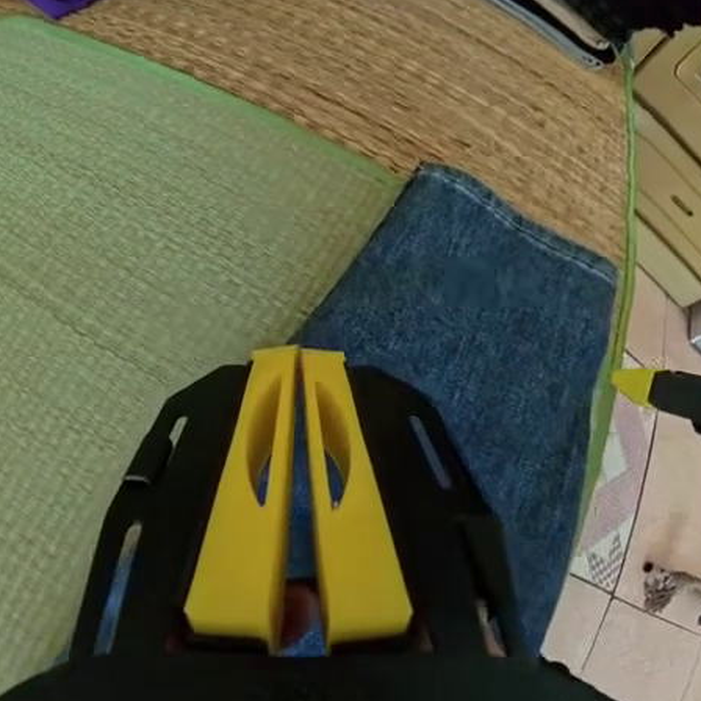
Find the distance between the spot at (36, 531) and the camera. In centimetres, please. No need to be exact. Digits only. 26
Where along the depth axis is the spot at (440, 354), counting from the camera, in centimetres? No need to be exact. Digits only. 39
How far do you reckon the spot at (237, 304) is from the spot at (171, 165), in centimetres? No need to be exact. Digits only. 17
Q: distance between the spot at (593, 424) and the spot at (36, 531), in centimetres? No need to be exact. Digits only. 53
